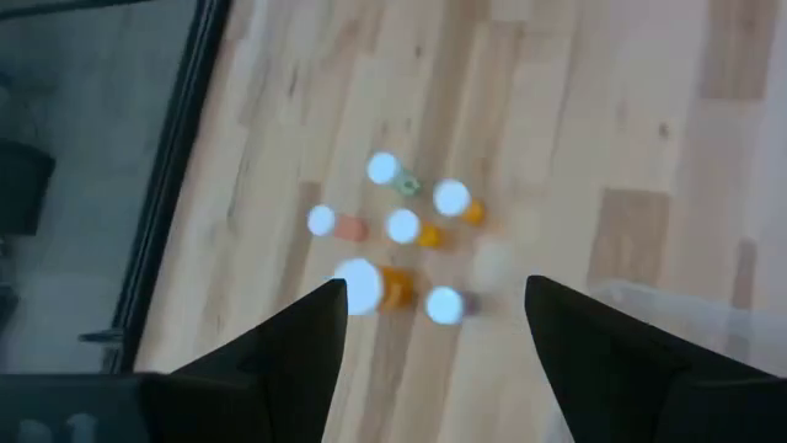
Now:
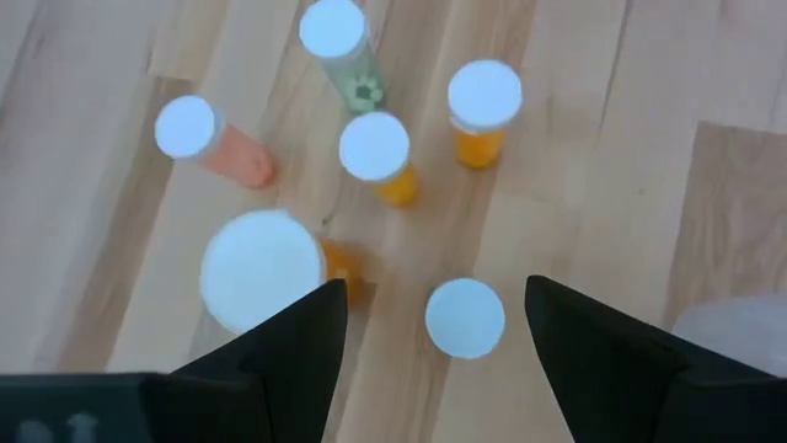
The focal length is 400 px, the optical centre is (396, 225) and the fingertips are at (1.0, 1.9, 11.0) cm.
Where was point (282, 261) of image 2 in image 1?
[361, 283]
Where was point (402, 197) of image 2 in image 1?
[430, 243]
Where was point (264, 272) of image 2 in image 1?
[356, 288]
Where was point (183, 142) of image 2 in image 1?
[321, 228]
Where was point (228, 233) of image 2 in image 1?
[338, 271]
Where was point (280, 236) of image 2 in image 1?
[361, 271]
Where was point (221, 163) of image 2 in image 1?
[338, 234]
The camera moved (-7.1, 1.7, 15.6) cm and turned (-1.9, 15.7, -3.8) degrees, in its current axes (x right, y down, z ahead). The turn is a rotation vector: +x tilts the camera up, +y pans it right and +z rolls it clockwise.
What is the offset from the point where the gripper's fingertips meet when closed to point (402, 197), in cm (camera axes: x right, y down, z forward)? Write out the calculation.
In image 1: (430, 243)
Lens distortion: small
With the camera's turn undone = (430, 243) rotated by (1.9, -15.7, 3.8) degrees = (319, 228)
Shift in x = 319 - 402 = -83 px
Pixels from centre = 319 - 396 = -77 px
Depth = (focal length × move right - pixels from centre × move ahead) / shift = (400 × (-7.1) - (-77) × 15.6) / (-83) = (-2840 - (-1201.2)) / (-83) = -1638.8 / (-83) = 19.7 cm
Right of the camera = (x - centre x) × depth / focal length = (402 - 396) × 19.7 / 400 = 0.3 cm
Down from the camera = (y - centre y) × depth / focal length = (197 - 225) × 19.7 / 400 = -1.4 cm
From the fingertips = (right, down, depth) - fingertips = (0.3, -1.4, 19.7) - (1.0, 1.9, 11.0) = (-0.7, -3.3, 8.7) cm
Would closing now pinch that exact spot? no
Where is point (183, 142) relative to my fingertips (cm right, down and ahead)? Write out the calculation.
In image 1: (321, 228)
Lens distortion: small
With the camera's turn undone = (321, 228) rotated by (1.9, -15.7, 3.8) degrees = (199, 205)
Shift in y = 205 - 142 = 63 px
Pixels from centre = 205 - 225 = -20 px
Depth = (focal length × move down - pixels from centre × move ahead) / shift = (400 × 1.7 - (-20) × 15.6) / 63 = (680 - (-312)) / 63 = 992 / 63 = 15.7 cm
Right of the camera = (x - centre x) × depth / focal length = (183 - 396) × 15.7 / 400 = -8.4 cm
Down from the camera = (y - centre y) × depth / focal length = (142 - 225) × 15.7 / 400 = -3.3 cm
From the fingertips = (right, down, depth) - fingertips = (-8.4, -3.3, 15.7) - (1.0, 1.9, 11.0) = (-9.4, -5.2, 4.7) cm
Would closing now pinch that exact spot? no
